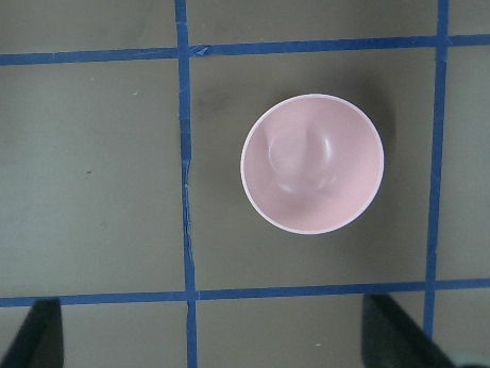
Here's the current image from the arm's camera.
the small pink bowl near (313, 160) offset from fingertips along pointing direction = 12 in
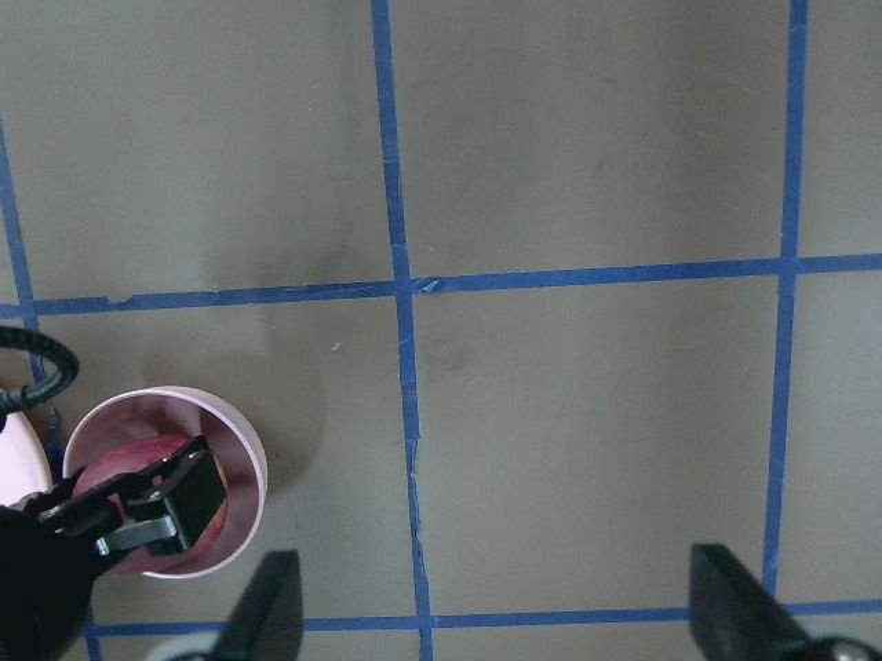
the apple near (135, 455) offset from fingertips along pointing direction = 8 in
